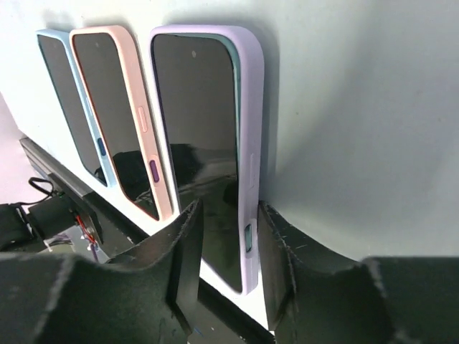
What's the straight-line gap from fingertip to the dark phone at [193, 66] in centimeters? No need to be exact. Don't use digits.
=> seven centimetres
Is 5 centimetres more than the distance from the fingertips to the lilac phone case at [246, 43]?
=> no
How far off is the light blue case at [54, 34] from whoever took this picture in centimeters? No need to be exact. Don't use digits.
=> twenty-two centimetres
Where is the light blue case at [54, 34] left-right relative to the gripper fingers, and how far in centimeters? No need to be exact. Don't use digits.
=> left by fourteen centimetres
